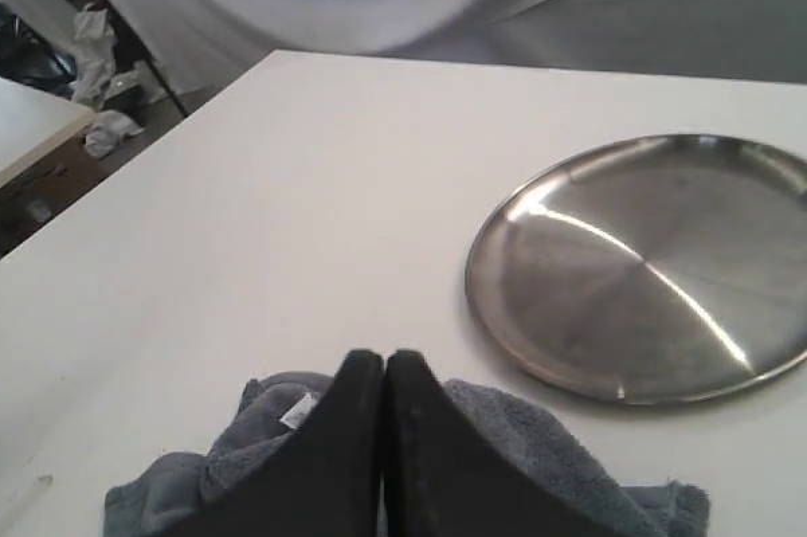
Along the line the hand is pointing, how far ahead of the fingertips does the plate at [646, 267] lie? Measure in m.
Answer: ~0.343 meters
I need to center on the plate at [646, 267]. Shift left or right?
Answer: Right
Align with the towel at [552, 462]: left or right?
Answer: Right
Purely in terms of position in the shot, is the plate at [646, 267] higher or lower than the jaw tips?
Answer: Higher
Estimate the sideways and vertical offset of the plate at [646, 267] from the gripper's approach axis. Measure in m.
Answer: Right 0.198 meters; down 0.108 meters
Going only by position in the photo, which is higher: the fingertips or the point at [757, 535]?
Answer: The fingertips
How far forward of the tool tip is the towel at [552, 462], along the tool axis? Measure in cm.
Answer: ~19.6 centimeters
